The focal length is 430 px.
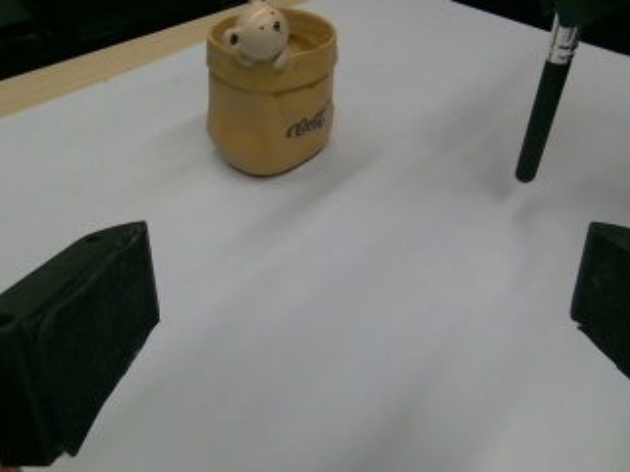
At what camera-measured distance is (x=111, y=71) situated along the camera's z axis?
0.401 m

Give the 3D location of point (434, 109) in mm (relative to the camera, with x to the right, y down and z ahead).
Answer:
(98, -104, 346)

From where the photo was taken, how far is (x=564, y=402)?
0.178 m

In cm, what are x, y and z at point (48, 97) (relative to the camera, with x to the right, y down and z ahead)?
(-22.6, -11.8, 36.8)

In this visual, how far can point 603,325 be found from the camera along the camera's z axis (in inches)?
3.21

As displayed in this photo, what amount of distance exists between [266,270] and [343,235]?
0.050 metres

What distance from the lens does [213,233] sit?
0.794 feet

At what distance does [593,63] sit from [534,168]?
0.275 m

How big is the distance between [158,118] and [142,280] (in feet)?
0.860

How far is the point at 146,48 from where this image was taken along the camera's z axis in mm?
439

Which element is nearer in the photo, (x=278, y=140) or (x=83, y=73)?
(x=278, y=140)

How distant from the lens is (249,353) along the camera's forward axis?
19.2 centimetres

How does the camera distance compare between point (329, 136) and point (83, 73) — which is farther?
point (83, 73)

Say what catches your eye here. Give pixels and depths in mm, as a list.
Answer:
- pot (270, 93): 234 mm
- dangling handle (542, 109): 216 mm

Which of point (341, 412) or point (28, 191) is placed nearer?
point (341, 412)

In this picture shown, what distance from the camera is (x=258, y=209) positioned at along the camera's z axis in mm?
257

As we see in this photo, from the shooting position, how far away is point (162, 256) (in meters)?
0.229

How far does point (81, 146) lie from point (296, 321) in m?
0.202
